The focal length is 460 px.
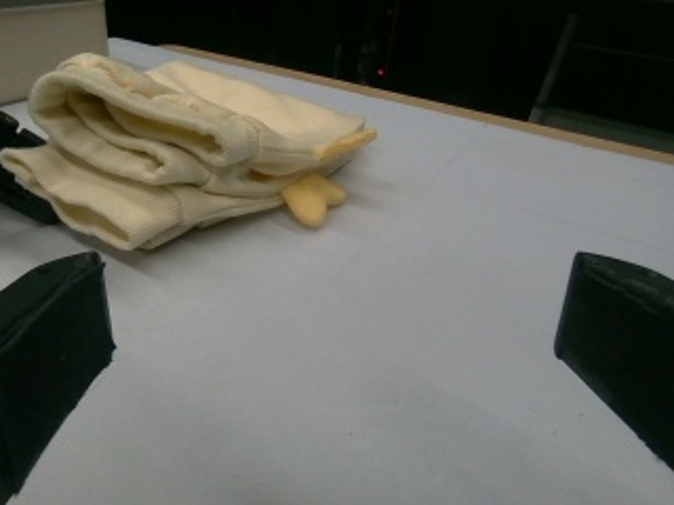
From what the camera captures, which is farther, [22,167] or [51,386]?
[22,167]

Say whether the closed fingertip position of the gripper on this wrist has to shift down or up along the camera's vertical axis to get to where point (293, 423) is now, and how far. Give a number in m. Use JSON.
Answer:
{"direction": "down", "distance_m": 0.052}

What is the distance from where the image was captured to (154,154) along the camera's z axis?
0.677 feet

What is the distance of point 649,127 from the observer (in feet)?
4.80

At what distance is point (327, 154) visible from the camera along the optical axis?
0.26 meters

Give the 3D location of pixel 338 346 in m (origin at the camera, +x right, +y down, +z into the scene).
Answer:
(0.000, 0.038, 0.188)

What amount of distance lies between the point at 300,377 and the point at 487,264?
12.7 centimetres

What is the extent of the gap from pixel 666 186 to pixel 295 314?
32.0cm

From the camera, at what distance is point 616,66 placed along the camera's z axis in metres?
1.44

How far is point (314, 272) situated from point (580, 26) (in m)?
1.59

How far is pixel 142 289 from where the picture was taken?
20.0cm

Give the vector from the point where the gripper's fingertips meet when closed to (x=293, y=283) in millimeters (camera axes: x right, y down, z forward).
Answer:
(-19, 8, 104)

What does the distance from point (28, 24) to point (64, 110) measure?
0.23 metres

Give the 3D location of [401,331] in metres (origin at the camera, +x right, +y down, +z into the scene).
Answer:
(0.027, 0.034, 0.199)

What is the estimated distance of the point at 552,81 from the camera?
1.47m

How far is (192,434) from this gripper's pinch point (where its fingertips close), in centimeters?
7.8

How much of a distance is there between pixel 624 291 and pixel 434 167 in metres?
0.28

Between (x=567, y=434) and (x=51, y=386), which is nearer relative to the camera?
(x=51, y=386)

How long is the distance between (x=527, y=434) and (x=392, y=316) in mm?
68

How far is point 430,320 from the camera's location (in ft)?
0.68

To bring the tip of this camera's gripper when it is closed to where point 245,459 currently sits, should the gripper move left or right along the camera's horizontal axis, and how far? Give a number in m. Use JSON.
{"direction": "left", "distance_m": 0.027}

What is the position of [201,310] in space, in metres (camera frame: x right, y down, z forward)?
(-0.059, 0.025, 0.194)

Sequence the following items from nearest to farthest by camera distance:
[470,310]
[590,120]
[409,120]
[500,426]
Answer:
[500,426], [470,310], [409,120], [590,120]

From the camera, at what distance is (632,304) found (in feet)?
0.25

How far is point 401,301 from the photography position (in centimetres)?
21.5

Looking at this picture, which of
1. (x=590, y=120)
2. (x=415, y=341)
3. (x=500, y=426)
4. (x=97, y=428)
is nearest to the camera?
(x=97, y=428)

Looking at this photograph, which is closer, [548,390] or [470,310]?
[548,390]
